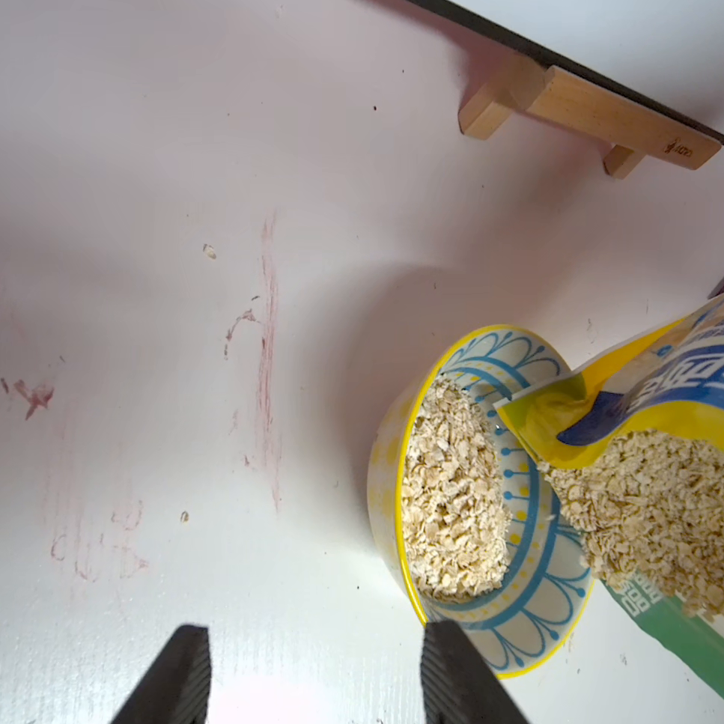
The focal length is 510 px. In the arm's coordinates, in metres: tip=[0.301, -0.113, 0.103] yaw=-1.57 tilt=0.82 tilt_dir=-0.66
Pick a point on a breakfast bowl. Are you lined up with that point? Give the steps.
Breakfast bowl: at (519, 621)
Spot straight below the gripper: (167, 555)
Error right in the image ≈ 0.124 m
Error up in the image ≈ -0.028 m
Image right, in the arm's axes = (cos(yaw), sin(yaw)) = (cos(-1.57), sin(-1.57)) = (0.001, -1.000)
Image up, in the arm's axes = (-sin(yaw), cos(yaw)) = (1.000, 0.001)
Move = error right × image right + error up × image up = 0.124 × (0.001, -1.000) + (-0.028) × (1.000, 0.001) = (-0.028, -0.124) m
Goal = tip + move = (0.301, -0.113) + (-0.028, -0.124) = (0.273, -0.237) m
Distance to move = √((-0.028)² + (-0.124)²) = 0.127 m
Lined up (within 0.02 m)? 0.127 ≥ 0.02, so no
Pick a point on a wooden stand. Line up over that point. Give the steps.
Wooden stand: at (528, 87)
Spot straight below the gripper: (167, 555)
Error right in the image ≈ 0.144 m
Error up in the image ≈ 0.188 m
Image right, in the arm's axes = (cos(yaw), sin(yaw)) = (cos(-1.57), sin(-1.57)) = (0.001, -1.000)
Image up, in the arm's axes = (-sin(yaw), cos(yaw)) = (1.000, 0.001)
Move = error right × image right + error up × image up = 0.144 × (0.001, -1.000) + 0.188 × (1.000, 0.001) = (0.188, -0.144) m
Goal = tip + move = (0.301, -0.113) + (0.188, -0.144) = (0.489, -0.257) m
Distance to move = √(0.188² + (-0.144)²) = 0.237 m
Lined up before moving (within 0.02 m)? 0.237 ≥ 0.02, so no
